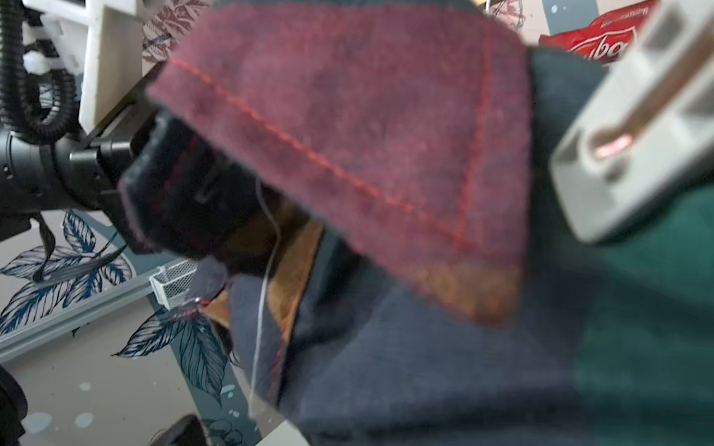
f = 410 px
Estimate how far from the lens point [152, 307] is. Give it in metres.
Around 0.825 m.
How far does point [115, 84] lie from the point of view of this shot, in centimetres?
Around 21.5 cm.
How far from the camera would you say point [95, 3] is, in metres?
Around 0.186 m.
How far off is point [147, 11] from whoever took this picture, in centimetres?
Around 19.6 cm.
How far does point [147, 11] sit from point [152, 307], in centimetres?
Around 72.6 cm.
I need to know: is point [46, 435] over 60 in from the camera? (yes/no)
No.
